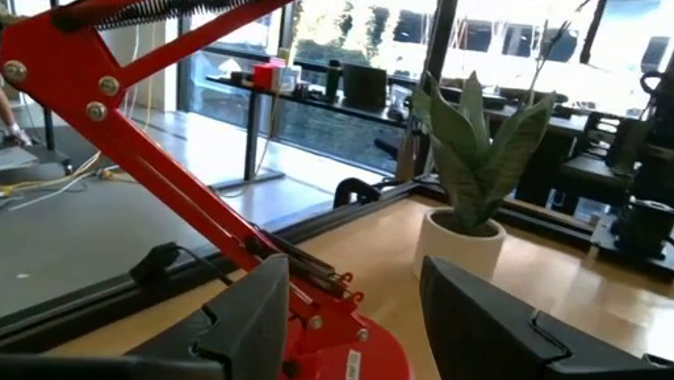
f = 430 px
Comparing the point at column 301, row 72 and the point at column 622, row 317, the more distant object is the point at column 301, row 72.
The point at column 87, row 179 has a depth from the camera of 3.27 metres.
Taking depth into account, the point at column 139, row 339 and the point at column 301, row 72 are 2.74 metres apart.
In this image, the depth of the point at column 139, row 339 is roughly 0.35 metres.
